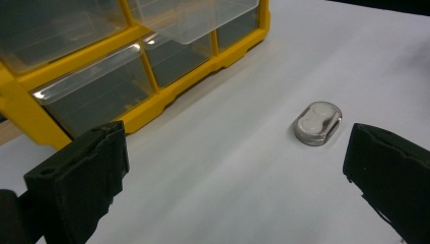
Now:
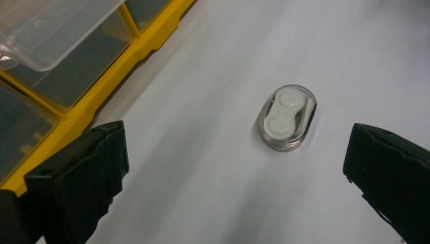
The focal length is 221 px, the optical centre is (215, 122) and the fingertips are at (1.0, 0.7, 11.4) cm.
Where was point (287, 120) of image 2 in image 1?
[317, 122]
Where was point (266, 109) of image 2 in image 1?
[302, 113]
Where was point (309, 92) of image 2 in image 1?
[338, 109]
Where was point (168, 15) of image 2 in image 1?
[240, 46]
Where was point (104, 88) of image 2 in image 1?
[186, 82]
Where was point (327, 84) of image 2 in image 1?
[354, 109]
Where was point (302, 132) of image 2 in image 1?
[327, 132]
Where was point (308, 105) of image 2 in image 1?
[335, 116]
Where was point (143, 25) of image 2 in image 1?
[222, 49]
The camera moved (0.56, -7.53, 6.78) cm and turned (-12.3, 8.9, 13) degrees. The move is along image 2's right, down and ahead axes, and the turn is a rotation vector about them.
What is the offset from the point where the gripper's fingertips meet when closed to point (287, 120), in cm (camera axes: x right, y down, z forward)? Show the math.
Same point in image 1: (317, 122)
Lens distortion: small
Without the rotation = (317, 122) rotated by (12.3, -8.9, -13) degrees = (273, 57)
Shift in y = 57 - 120 = -63 px
Pixels from centre = 57 - 122 = -65 px
Depth = (focal length × move down - pixels from centre × move ahead) / shift = (221 × (-7.53) - (-65) × 6.78) / (-63) = (-1664.13 - (-440.7)) / (-63) = -1223.43 / (-63) = 19.4 cm
Right of the camera = (x - centre x) × depth / focal length = (287 - 215) × 19.4 / 221 = 6.3 cm
Down from the camera = (y - centre y) × depth / focal length = (120 - 122) × 19.4 / 221 = -0.2 cm
Offset = (right, down, depth) - fingertips = (6.3, -0.2, 19.4) - (1.0, 0.7, 11.4) = (5.3, -0.9, 8.0) cm
Is that point where the fingertips would close? no
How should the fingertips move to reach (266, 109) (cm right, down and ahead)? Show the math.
Same point in image 1: (302, 113)
Lens distortion: small
Without the rotation = (302, 113) rotated by (12.3, -8.9, -13) degrees = (258, 50)
Shift in y = 50 - 109 = -59 px
Pixels from centre = 50 - 122 = -72 px
Depth = (focal length × move down - pixels from centre × move ahead) / shift = (221 × (-7.53) - (-72) × 6.78) / (-59) = (-1664.13 - (-488.16)) / (-59) = -1175.97 / (-59) = 19.9 cm
Right of the camera = (x - centre x) × depth / focal length = (266 - 215) × 19.9 / 221 = 4.6 cm
Down from the camera = (y - centre y) × depth / focal length = (109 - 122) × 19.9 / 221 = -1.2 cm
Offset = (right, down, depth) - fingertips = (4.6, -1.2, 19.9) - (1.0, 0.7, 11.4) = (3.6, -1.9, 8.5) cm
Is that point where the fingertips would close? no
